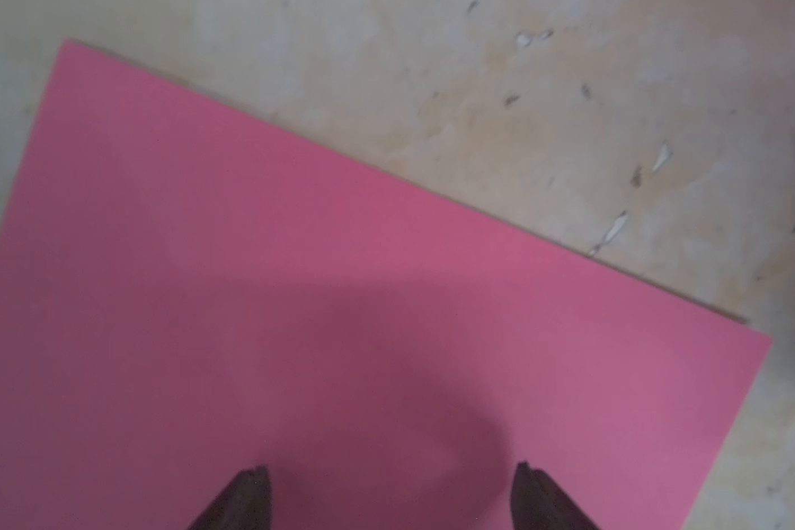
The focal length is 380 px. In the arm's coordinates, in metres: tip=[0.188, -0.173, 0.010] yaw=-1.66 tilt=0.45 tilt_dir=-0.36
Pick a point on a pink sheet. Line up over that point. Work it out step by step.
Pink sheet: pixel (238, 304)
Where the gripper would land: (376, 473)
Gap right in the picture ≈ -0.033 m
Gap up in the picture ≈ 0.041 m
Picture right, in the arm's axes = (cos(yaw), sin(yaw)) = (cos(-1.66), sin(-1.66)) = (-0.089, -0.996)
Picture up, in the arm's axes = (-sin(yaw), cos(yaw)) = (0.996, -0.089)
Move = gap right * picture right + gap up * picture up = -0.033 * (-0.089, -0.996) + 0.041 * (0.996, -0.089) = (0.044, 0.029) m
Goal = tip + move = (0.188, -0.173) + (0.044, 0.029) = (0.232, -0.144) m
Distance to move = sqrt(0.044^2 + 0.029^2) = 0.053 m
Lined up before moving (within 0.02 m)? 0.053 >= 0.02, so no
